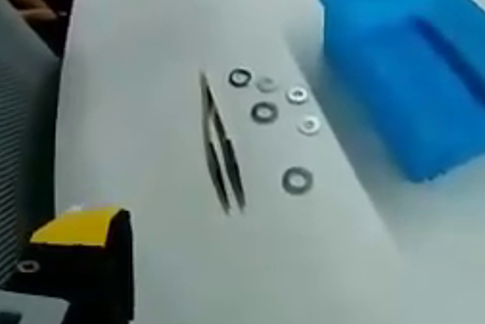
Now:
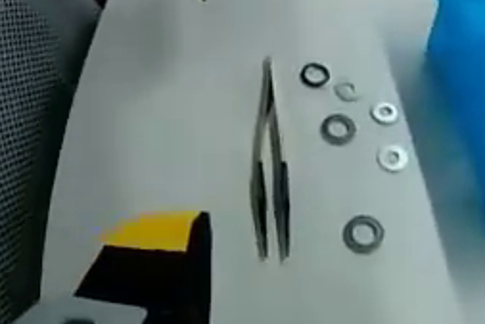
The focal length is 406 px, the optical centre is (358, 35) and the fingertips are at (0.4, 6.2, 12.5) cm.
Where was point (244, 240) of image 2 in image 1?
[209, 200]
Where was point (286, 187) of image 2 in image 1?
[233, 156]
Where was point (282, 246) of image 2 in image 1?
[239, 198]
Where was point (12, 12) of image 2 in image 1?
out of view
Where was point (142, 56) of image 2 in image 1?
[101, 84]
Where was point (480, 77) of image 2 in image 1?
[367, 58]
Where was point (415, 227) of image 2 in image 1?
[335, 169]
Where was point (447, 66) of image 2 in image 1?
[340, 54]
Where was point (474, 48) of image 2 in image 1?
[360, 37]
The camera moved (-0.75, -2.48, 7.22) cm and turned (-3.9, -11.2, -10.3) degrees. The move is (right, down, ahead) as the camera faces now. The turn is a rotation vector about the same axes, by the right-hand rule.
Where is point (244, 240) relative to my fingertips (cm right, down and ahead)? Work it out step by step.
Match in image 1: (209, 200)
Lens distortion: too large to triangulate
Depth by eye: about 16.5 cm
Right of the camera: about -5.3 cm
Down from the camera: about 9.5 cm
From the fingertips = (right, down, depth) - fingertips = (-5.3, 9.5, 16.5) - (0.4, 6.2, 12.5) = (-5.7, 3.3, 4.0) cm
Between the fingers? no
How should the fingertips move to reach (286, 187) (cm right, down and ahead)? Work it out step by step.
Match in image 1: (233, 156)
Lens distortion: significant, but it mostly cancels in the depth
Corrected for the turn = (233, 156) rotated by (3.9, 11.2, 10.3) degrees = (301, 106)
Disparity in y = 106 - 187 = -81 px
Pixels from centre = 106 - 35 = 71 px
Depth = (focal length * move down - pixels from centre * move ahead) / disparity = (406 * (-2.48) - 71 * 7.22) / (-81) = (-1006.88 - 512.62) / (-81) = -1519.5 / (-81) = 18.8 cm
Right of the camera: about -3.6 cm
Down from the camera: about 7.5 cm
From the fingertips = (right, down, depth) - fingertips = (-3.6, 7.5, 18.8) - (0.4, 6.2, 12.5) = (-4.0, 1.3, 6.3) cm
Between the fingers? no
